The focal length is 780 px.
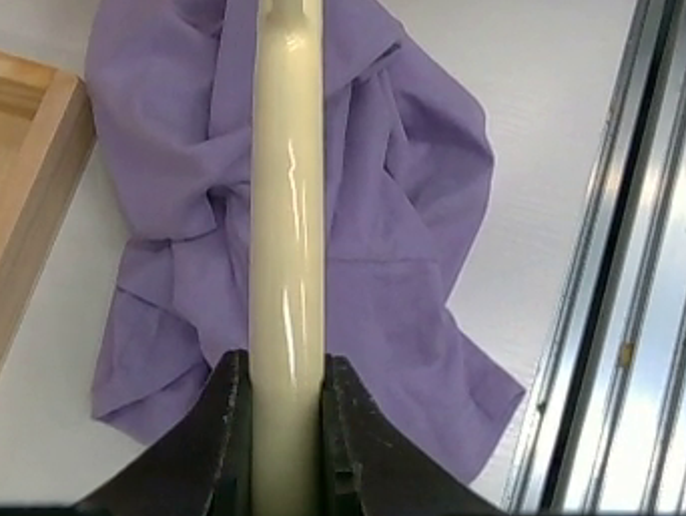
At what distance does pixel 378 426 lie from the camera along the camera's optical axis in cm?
10.6

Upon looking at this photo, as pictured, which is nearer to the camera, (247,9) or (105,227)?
(247,9)

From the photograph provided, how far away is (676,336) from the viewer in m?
0.46

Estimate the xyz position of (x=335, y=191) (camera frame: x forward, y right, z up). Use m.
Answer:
(0.402, -0.004, 0.034)

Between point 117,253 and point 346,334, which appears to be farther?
point 117,253

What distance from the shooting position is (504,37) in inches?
20.42

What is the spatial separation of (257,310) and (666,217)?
0.41m

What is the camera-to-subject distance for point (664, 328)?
45.9 centimetres

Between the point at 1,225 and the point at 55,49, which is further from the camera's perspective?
the point at 55,49

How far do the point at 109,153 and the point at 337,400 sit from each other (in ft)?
1.18

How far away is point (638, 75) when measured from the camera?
1.677 ft

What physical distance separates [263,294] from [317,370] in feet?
0.05

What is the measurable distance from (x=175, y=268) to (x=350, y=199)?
0.10 meters

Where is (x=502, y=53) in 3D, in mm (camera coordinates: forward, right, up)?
(515, 103, 133)

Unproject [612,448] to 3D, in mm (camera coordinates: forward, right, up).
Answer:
(440, 150, -107)

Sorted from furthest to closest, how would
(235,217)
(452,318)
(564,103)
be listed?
(564,103)
(452,318)
(235,217)

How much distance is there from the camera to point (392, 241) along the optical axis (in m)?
0.40

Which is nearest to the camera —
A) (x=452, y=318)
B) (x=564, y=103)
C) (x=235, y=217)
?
(x=235, y=217)

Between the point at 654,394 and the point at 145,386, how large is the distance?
0.29 metres

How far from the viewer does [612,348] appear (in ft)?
1.50

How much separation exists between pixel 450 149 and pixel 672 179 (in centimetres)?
14.0

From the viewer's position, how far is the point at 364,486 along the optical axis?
0.09 meters

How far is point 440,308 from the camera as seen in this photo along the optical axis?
1.405 feet
